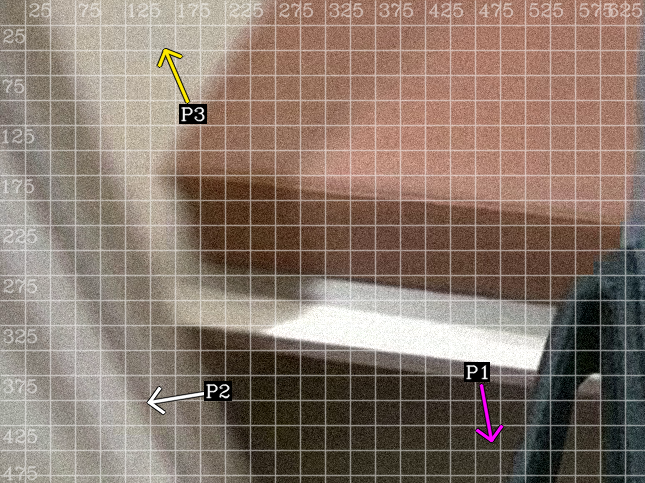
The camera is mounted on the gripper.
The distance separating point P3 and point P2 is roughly 41.4 centimeters.
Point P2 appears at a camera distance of 69.2 centimeters.
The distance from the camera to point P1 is 106.5 centimeters.
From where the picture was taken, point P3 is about 100.9 centimeters away.
